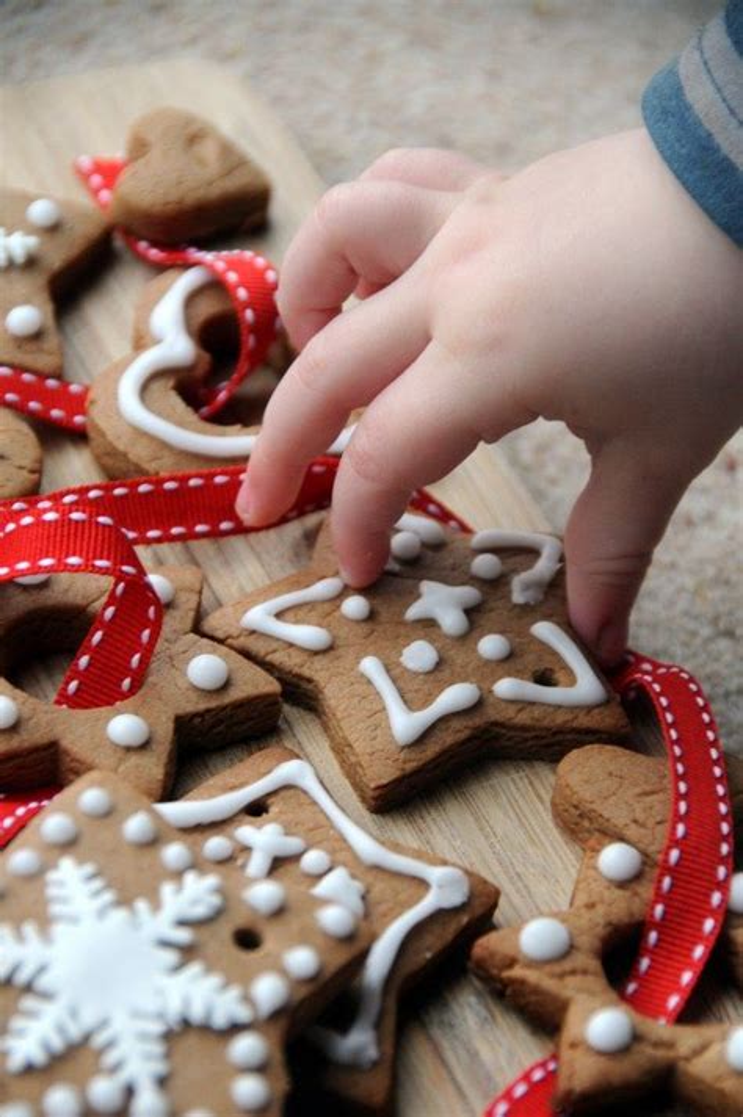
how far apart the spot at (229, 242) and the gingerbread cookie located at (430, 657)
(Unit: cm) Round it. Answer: 12 cm
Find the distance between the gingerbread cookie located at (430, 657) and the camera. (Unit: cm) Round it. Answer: 46 cm
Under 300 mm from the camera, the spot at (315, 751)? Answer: No
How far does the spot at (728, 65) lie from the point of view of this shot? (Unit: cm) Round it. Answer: 42 cm
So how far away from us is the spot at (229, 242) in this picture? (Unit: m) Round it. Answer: 0.54 m
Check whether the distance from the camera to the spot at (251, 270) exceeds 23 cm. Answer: Yes
